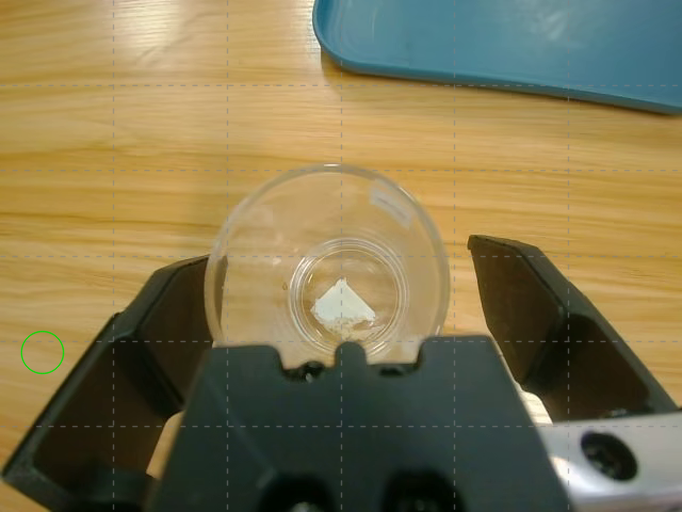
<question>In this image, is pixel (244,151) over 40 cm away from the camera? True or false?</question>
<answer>False</answer>
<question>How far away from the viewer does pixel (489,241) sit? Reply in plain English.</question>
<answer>Looks like 10.6 cm.</answer>
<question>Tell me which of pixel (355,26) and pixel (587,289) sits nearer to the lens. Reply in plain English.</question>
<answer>Should be pixel (587,289).</answer>
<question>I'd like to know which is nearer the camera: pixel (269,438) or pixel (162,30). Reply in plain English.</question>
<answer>Pixel (269,438), it seems.</answer>
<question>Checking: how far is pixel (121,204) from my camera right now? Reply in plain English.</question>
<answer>Estimated at 19.7 cm.</answer>
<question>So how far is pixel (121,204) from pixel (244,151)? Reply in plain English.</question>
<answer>It comes to 8.5 cm.</answer>
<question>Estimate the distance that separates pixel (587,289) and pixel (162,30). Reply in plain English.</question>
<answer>About 30.6 cm apart.</answer>
